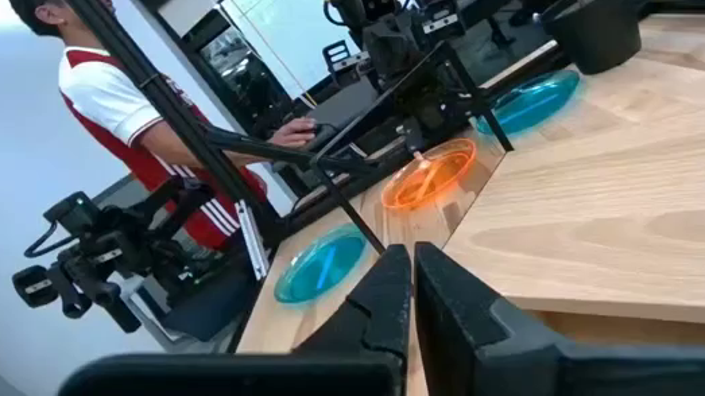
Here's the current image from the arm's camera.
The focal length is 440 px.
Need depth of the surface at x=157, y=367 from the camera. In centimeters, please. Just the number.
3.6
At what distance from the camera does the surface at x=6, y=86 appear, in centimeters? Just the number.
221.4
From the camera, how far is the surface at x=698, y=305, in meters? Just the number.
0.206
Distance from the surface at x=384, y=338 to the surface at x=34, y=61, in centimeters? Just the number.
298.2
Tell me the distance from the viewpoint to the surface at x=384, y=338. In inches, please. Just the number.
2.4
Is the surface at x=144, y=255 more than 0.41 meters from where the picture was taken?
Yes
